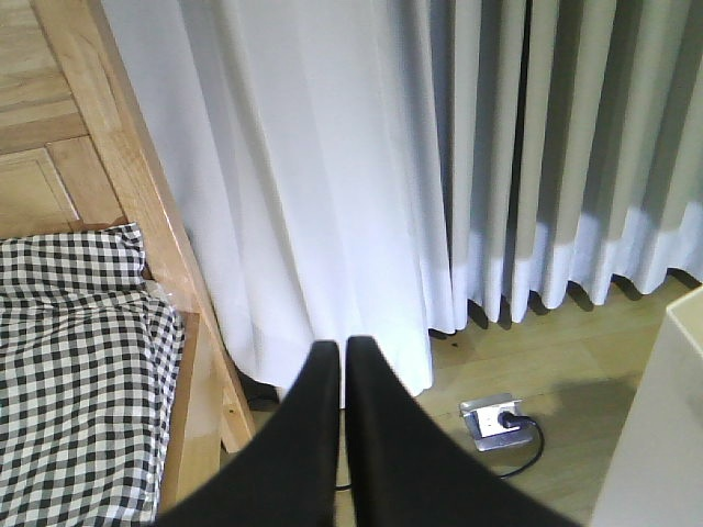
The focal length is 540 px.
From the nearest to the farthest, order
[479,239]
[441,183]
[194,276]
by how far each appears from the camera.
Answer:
[194,276], [441,183], [479,239]

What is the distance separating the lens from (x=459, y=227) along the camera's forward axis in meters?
1.19

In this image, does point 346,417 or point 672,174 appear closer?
point 346,417

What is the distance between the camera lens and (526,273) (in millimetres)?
1280

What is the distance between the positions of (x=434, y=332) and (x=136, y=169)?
0.89 meters

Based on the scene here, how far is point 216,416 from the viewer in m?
0.96

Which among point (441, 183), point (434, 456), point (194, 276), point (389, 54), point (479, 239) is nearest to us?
point (434, 456)

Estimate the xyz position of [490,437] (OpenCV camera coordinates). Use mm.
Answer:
(317, 413, 1147)

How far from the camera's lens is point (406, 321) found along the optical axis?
111.4 centimetres

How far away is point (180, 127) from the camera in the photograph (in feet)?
3.01

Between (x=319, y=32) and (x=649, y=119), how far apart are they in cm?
74.0

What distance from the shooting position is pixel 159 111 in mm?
896

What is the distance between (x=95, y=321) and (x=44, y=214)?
0.700 feet

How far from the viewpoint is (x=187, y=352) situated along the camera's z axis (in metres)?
0.88

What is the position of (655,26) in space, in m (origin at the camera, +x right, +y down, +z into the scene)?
(0.578, -0.392, 0.999)

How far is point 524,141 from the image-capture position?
1085 millimetres

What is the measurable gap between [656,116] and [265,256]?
0.88m

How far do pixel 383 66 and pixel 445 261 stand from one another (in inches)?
20.05

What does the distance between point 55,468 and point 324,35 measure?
689 mm

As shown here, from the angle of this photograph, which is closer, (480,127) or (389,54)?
(389,54)

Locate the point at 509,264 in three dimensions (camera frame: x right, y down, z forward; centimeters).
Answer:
(41.0, 5.7, 131.5)

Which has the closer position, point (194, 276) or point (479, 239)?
point (194, 276)

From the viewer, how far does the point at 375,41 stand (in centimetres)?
86.1
